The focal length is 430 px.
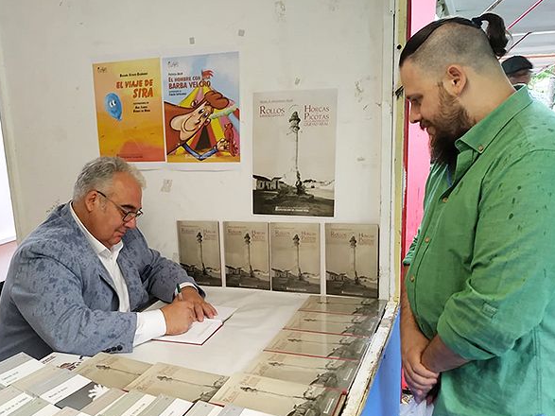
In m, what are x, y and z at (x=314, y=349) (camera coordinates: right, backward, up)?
(0.10, -1.19, -0.39)

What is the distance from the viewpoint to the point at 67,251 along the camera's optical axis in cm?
131

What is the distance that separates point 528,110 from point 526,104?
0.02 meters

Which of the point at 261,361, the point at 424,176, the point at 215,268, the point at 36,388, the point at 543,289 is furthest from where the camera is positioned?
the point at 424,176

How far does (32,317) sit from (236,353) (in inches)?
22.7

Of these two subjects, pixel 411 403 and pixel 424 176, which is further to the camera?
pixel 424 176

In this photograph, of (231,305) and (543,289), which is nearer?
(543,289)

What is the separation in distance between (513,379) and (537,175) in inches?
16.7

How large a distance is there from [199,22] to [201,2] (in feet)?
0.23

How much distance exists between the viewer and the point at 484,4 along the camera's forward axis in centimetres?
327

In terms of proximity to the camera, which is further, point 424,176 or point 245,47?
point 424,176

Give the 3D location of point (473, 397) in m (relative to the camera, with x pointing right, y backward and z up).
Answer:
(0.42, -0.94, -0.41)

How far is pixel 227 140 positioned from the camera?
163 cm

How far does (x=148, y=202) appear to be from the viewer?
5.83 feet

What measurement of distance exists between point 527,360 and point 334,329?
1.82ft

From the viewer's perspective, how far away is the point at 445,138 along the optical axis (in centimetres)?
102

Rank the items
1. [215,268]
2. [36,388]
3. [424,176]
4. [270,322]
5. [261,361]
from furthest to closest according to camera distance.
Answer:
[424,176] > [215,268] > [270,322] > [261,361] > [36,388]

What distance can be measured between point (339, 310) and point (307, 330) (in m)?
0.19

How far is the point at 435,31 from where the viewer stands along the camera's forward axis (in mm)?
974

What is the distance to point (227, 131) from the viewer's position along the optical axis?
63.9 inches

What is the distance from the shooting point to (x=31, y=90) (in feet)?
6.15

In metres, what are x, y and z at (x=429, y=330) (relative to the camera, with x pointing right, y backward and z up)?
(0.37, -1.06, -0.30)

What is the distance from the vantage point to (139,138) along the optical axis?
175 centimetres
